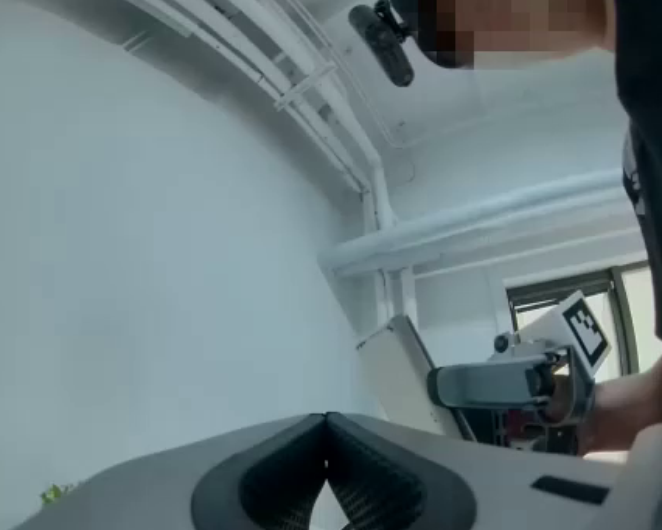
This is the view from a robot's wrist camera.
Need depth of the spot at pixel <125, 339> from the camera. Around 0.56 meters.
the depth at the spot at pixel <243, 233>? Around 1.11 meters.
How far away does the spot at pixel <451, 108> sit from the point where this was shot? Around 1.75 meters.
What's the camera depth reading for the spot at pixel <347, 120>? Around 1.40 meters.
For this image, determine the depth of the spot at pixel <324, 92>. Around 1.24 meters.
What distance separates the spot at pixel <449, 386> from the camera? Around 0.13 meters.
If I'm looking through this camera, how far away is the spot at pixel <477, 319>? Around 1.35 meters.
